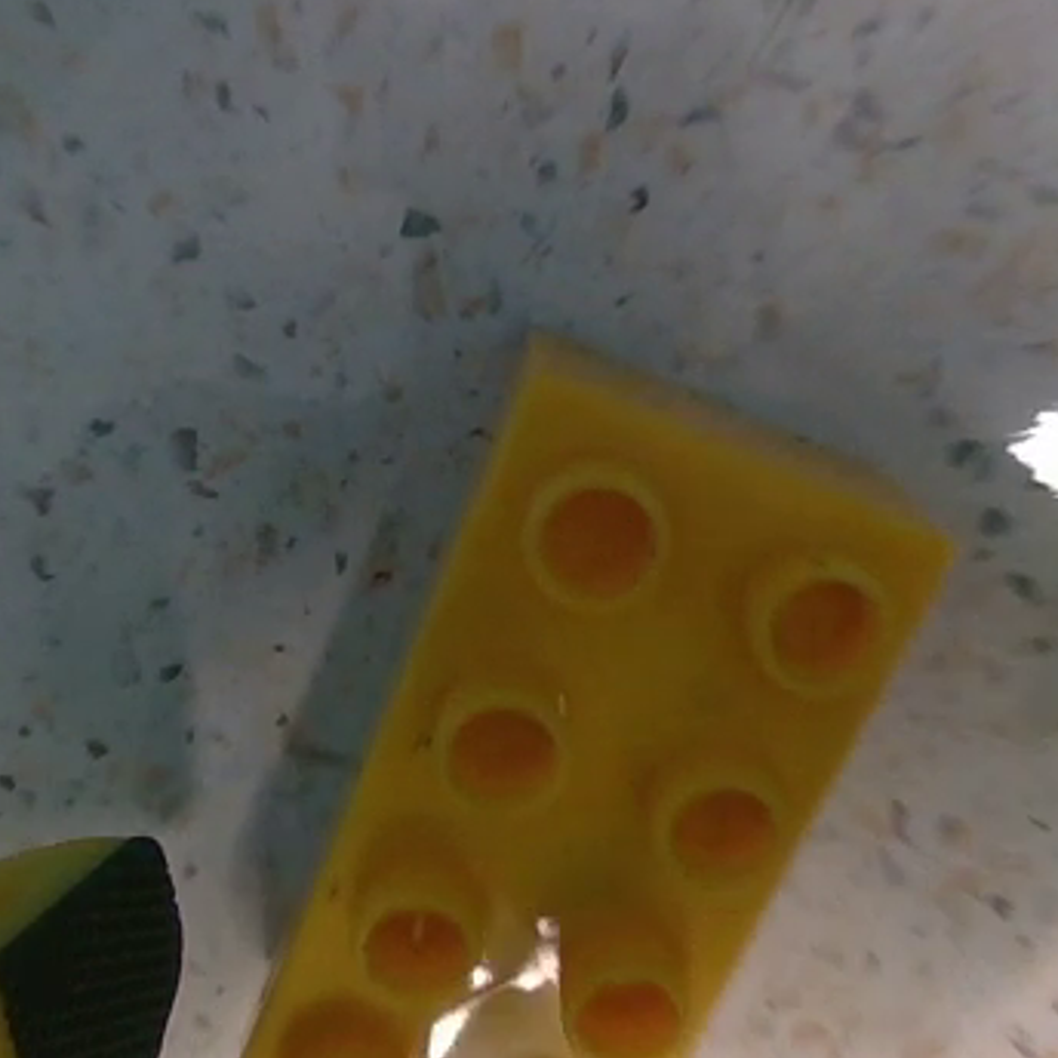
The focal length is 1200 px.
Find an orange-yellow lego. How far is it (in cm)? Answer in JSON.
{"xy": [681, 604], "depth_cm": 8.0}
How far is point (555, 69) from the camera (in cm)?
9.0
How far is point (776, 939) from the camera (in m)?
0.110
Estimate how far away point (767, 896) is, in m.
0.087
